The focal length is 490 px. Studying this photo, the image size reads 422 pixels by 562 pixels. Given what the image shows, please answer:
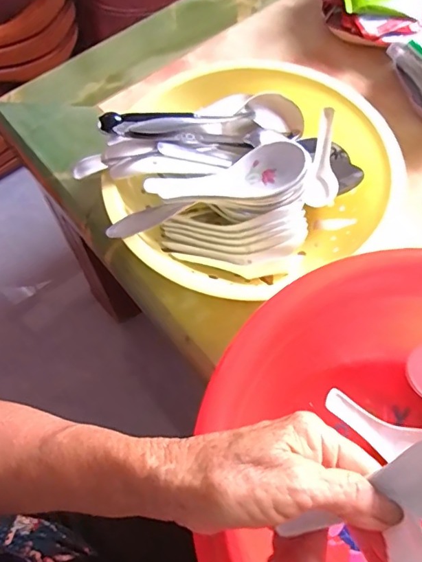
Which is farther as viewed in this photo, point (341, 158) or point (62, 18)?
point (62, 18)

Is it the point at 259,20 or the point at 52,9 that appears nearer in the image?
the point at 259,20

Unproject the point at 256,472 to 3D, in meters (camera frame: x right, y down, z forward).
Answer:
(0.021, 0.088, 0.227)

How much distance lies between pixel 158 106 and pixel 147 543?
0.408m

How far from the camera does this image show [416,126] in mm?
528

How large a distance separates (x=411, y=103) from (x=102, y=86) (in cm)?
34.2

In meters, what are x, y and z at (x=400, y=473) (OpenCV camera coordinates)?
(0.091, 0.093, 0.243)

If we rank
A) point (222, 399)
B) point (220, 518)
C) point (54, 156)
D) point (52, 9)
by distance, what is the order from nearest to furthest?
1. point (220, 518)
2. point (222, 399)
3. point (54, 156)
4. point (52, 9)

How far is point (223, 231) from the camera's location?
43.0 cm

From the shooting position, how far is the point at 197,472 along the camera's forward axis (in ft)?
0.756

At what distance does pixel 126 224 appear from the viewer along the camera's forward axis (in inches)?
15.74

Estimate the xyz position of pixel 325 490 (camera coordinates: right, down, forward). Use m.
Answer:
(0.052, 0.095, 0.226)

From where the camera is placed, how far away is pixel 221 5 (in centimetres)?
62.2

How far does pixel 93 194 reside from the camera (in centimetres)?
49.0

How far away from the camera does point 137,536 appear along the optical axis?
441 millimetres

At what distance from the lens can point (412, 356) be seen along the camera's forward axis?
396 millimetres

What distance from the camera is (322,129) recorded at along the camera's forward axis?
1.528ft

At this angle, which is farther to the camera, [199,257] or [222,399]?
[199,257]

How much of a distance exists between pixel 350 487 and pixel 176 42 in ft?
1.807

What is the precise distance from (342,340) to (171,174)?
0.199m

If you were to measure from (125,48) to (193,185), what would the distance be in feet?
0.915

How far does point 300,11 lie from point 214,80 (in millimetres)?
211

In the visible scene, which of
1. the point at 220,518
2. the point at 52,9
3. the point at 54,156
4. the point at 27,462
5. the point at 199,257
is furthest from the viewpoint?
the point at 52,9
